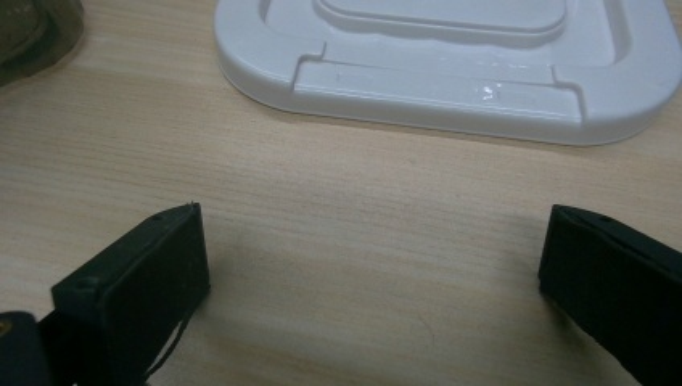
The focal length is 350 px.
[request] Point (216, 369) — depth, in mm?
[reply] 86
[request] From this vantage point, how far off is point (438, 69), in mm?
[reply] 122
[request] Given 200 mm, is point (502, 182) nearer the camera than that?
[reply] Yes
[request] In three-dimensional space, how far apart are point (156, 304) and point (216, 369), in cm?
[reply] 3.3
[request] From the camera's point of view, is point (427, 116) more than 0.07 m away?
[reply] Yes
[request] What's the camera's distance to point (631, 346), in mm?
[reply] 63
